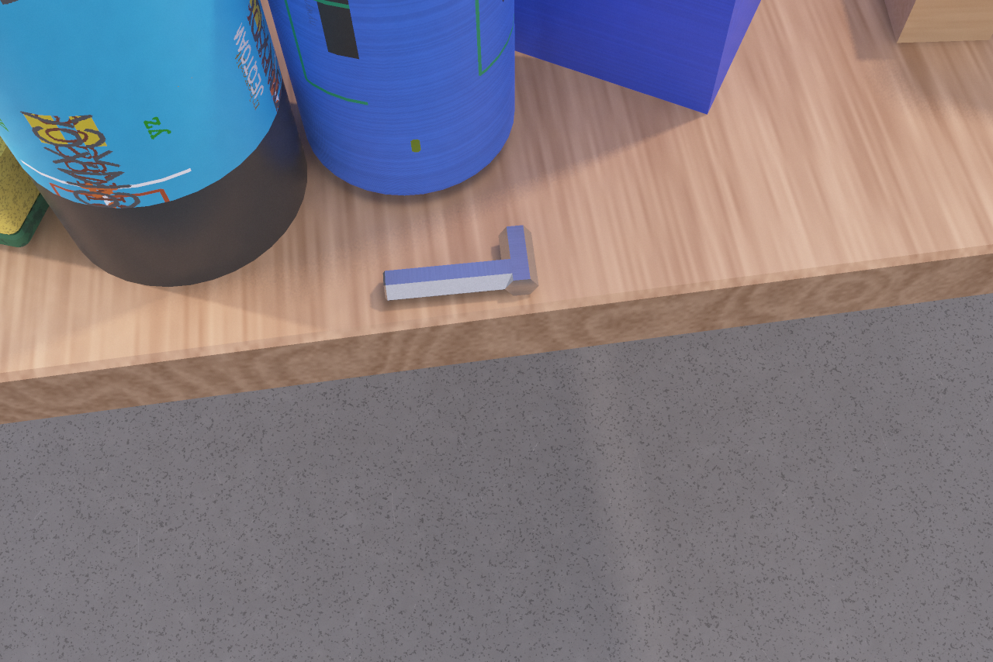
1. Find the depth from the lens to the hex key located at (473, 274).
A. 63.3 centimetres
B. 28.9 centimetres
B.
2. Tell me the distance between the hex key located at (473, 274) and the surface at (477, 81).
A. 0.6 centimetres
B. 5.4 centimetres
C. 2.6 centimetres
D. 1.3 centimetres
B.
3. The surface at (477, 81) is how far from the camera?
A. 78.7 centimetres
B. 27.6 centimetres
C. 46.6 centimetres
B.
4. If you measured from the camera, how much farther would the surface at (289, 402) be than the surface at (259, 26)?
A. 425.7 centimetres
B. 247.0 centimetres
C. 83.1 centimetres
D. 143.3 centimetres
C.
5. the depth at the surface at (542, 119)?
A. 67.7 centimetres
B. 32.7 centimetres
B.
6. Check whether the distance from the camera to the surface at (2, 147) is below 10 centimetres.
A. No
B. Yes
A.
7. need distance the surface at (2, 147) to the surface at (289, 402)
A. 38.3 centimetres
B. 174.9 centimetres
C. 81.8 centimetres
C.
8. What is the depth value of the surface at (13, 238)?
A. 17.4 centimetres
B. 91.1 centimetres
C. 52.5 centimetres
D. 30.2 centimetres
D.
